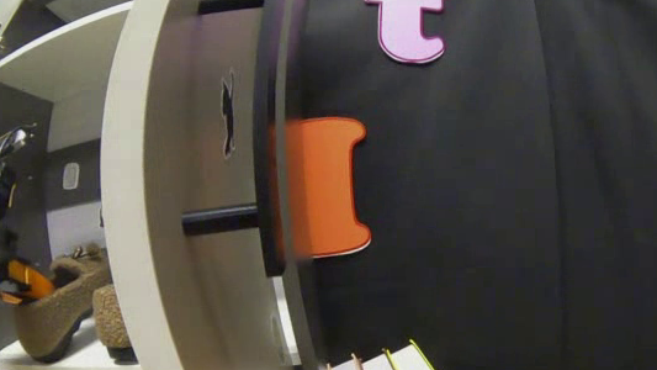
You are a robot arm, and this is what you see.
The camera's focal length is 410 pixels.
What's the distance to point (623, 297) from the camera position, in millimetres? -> around 715 mm
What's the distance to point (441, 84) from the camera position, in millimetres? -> around 936 mm
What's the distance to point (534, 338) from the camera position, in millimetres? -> around 861 mm
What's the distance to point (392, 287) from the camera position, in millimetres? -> around 878 mm
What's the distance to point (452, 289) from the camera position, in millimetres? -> around 878 mm
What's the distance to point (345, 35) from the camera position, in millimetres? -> around 931 mm
